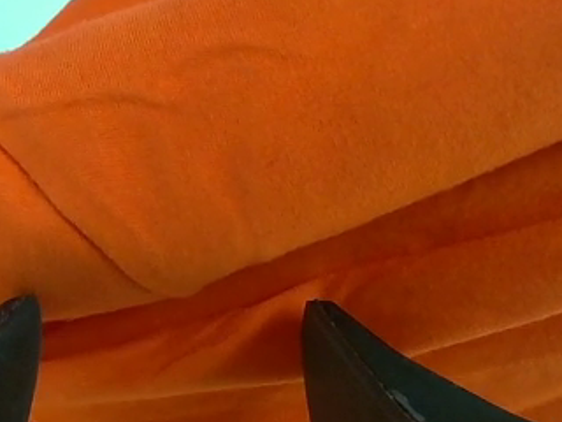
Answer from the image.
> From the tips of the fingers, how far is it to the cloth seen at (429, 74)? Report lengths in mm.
71 millimetres
